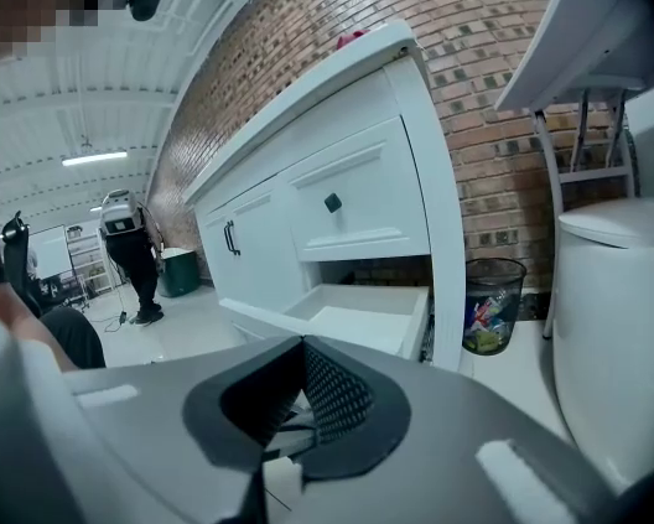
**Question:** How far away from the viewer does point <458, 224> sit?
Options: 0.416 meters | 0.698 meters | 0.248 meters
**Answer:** 0.248 meters

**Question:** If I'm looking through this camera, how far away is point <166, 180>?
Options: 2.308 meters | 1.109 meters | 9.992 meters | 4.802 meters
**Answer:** 2.308 meters

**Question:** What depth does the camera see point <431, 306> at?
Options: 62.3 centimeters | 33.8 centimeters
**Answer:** 33.8 centimeters

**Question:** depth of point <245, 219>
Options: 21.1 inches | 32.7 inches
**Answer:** 21.1 inches

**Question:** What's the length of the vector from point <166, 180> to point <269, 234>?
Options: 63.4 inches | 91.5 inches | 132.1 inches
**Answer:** 132.1 inches

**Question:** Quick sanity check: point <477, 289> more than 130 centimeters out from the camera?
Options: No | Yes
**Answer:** No

